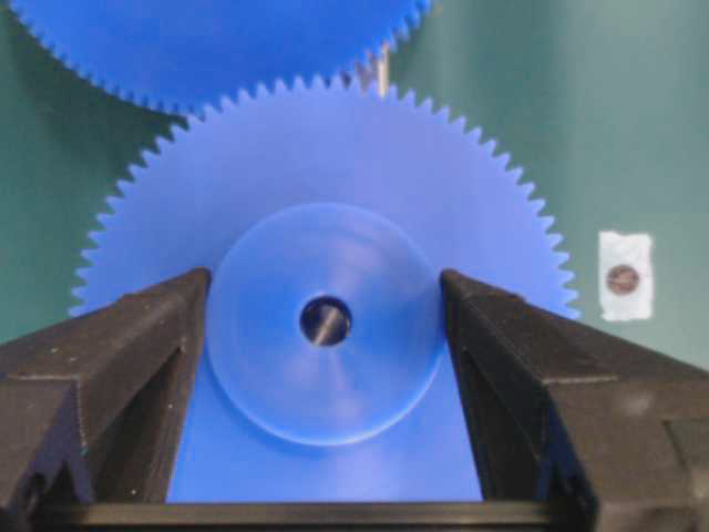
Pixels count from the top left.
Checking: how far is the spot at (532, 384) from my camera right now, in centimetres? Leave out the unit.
10.6

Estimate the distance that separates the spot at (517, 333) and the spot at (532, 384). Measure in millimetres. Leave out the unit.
15

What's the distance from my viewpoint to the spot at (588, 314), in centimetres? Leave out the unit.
24.0

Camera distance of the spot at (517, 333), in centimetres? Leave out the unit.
12.0

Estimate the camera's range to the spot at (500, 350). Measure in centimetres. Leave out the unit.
12.3

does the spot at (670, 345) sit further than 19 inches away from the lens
No

